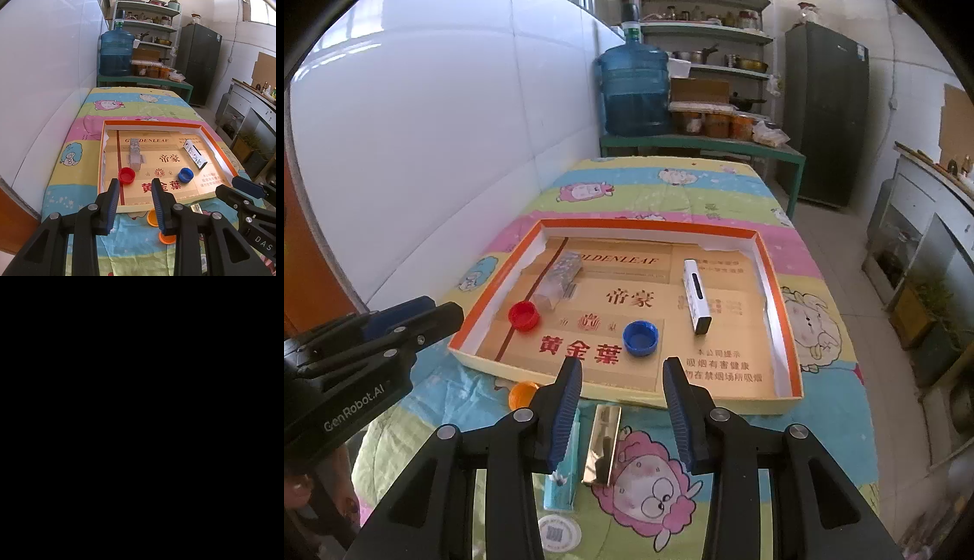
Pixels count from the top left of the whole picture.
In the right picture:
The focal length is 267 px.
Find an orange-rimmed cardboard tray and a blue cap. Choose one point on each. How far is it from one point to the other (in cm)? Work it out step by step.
Orange-rimmed cardboard tray: at (767, 282), depth ≈ 26.0 cm
Blue cap: at (640, 338), depth ≈ 23.7 cm
Difference in the image plane ≈ 15.1 cm
Depth difference = 26.0 − 23.7 = 2.3 cm
Total distance = √(difference in the image plane² + depth difference²) = √(15.1² + 2.3²) = 15.3 cm
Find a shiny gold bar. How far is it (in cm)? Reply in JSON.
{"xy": [604, 444], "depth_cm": 16.0}
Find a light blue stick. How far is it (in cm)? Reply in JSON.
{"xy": [562, 483], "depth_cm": 14.4}
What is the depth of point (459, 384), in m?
0.210
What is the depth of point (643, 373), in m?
0.214
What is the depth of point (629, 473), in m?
0.156
